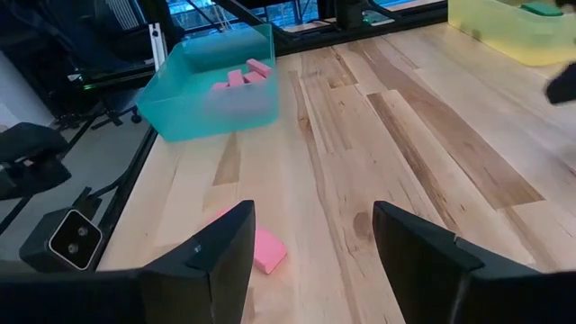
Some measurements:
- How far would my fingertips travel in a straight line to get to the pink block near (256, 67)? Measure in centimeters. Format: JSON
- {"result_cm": 44.4}
